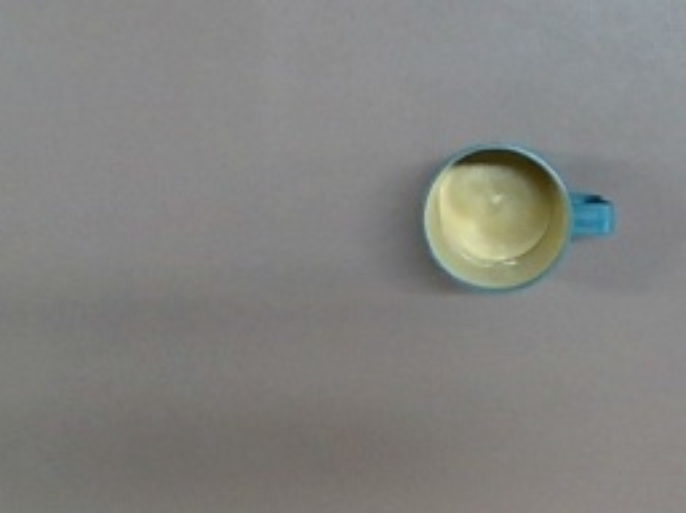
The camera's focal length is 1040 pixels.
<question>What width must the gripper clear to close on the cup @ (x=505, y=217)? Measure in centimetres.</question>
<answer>Roughly 9.2 cm</answer>
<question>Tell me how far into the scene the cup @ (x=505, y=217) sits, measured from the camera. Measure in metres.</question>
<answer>Roughly 0.647 m</answer>
